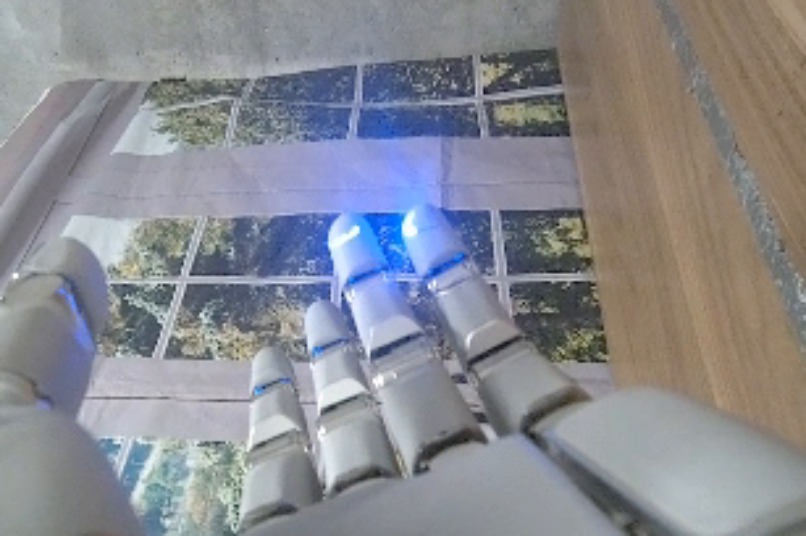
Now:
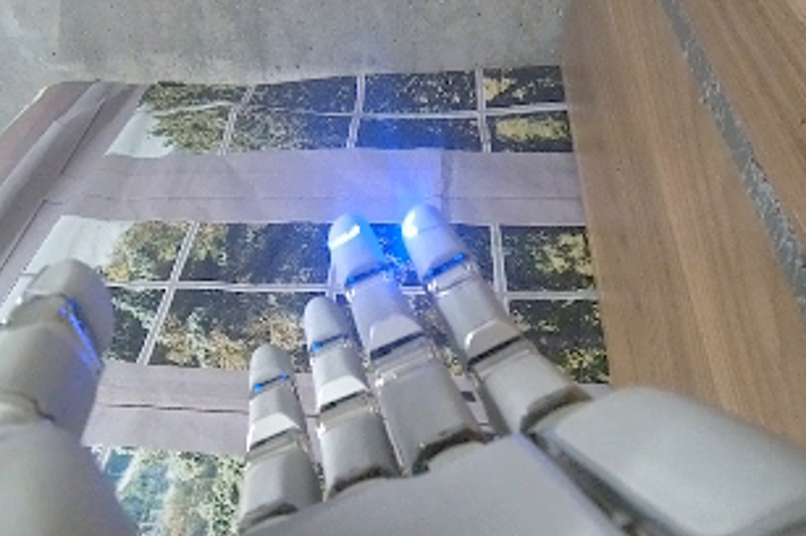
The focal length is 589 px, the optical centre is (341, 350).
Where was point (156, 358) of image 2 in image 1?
[171, 352]
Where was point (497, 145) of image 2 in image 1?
[495, 131]
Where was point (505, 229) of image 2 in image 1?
[504, 214]
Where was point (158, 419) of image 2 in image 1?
[176, 410]
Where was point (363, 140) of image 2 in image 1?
[364, 130]
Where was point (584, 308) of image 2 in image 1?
[582, 290]
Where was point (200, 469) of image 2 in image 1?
[218, 456]
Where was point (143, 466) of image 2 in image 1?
[163, 455]
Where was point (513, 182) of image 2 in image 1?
[511, 167]
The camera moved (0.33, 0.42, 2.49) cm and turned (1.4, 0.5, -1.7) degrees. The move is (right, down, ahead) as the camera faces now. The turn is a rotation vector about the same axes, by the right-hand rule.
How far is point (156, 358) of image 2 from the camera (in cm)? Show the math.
In image 1: (171, 352)
Lens distortion: small
Corrected for the turn = (171, 352) rotated by (-1.4, -0.5, 1.7) degrees = (165, 361)
Parallax in x = 165 - 156 = 9 px, too small to triangulate
Estimated depth: about 64.3 cm
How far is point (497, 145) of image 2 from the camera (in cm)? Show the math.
In image 1: (495, 131)
Lens distortion: small, but non-square pixels can throw off triangulation
Estimated depth: about 86.8 cm
